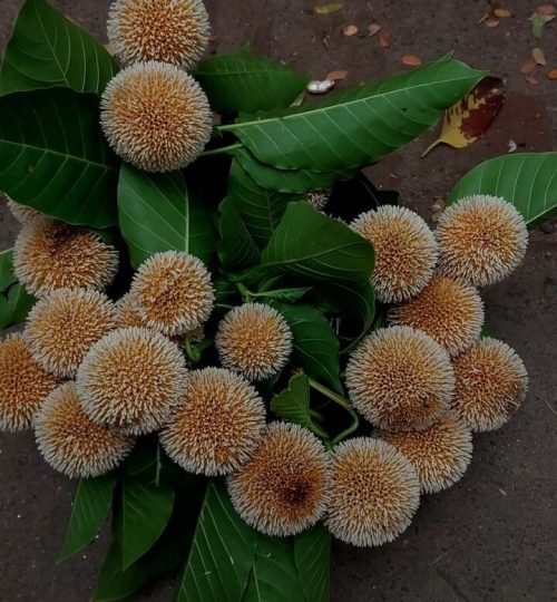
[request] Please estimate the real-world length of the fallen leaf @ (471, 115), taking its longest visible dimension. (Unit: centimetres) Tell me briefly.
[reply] In the real world, the longest dimension of the fallen leaf @ (471, 115) is about 7.7 centimetres.
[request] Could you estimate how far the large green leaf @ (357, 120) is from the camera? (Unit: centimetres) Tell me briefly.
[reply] Looking through the camera, the large green leaf @ (357, 120) is about 51.1 centimetres away.
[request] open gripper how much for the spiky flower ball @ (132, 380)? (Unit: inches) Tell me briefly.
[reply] The real width of the spiky flower ball @ (132, 380) is roughly 1.9 inches.
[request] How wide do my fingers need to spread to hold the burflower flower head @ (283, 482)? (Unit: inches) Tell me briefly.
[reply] For the burflower flower head @ (283, 482), the width is 2.1 inches.
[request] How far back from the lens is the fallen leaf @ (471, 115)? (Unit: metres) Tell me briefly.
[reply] The camera sees the fallen leaf @ (471, 115) at a depth of 0.708 metres.
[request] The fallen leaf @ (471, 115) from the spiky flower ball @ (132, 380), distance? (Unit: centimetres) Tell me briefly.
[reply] The distance from the fallen leaf @ (471, 115) to the spiky flower ball @ (132, 380) is 36.7 centimetres.
